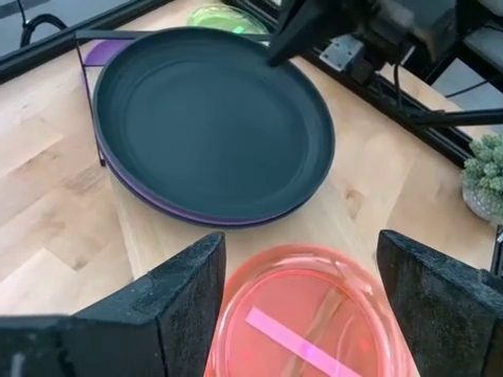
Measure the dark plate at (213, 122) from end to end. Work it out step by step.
Real span ≈ 19.4 cm
Edge pixels: (93, 103), (334, 147)
Span in the image = √((334 - 93)² + (147 - 103)²) = 245 px
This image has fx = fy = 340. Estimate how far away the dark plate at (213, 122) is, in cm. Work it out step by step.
Depth = focal length · real span / span in the image = 340 · 19.4 / 245 = 26.9 cm
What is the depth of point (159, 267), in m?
0.08
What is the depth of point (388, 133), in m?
0.64
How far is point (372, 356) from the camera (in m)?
0.27
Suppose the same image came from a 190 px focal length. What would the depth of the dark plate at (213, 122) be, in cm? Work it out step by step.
Depth = focal length · real span / span in the image = 190 · 19.4 / 245 = 15.0 cm
